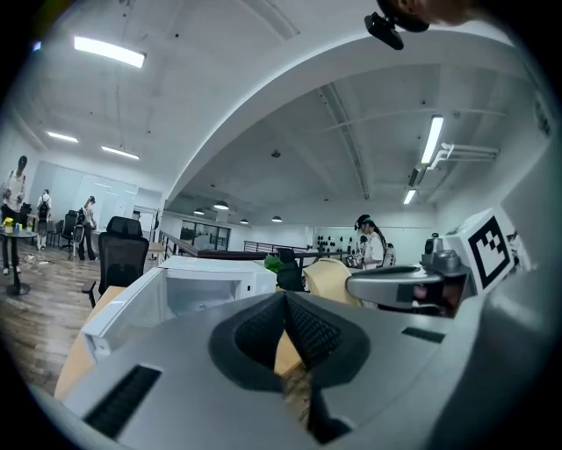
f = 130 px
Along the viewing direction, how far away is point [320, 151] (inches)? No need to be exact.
112 in.
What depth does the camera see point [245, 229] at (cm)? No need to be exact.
558 cm.
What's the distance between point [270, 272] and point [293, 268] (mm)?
1116 mm.
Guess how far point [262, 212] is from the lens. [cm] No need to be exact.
567 cm.
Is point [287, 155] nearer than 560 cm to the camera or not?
Yes.
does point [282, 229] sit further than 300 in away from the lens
No.
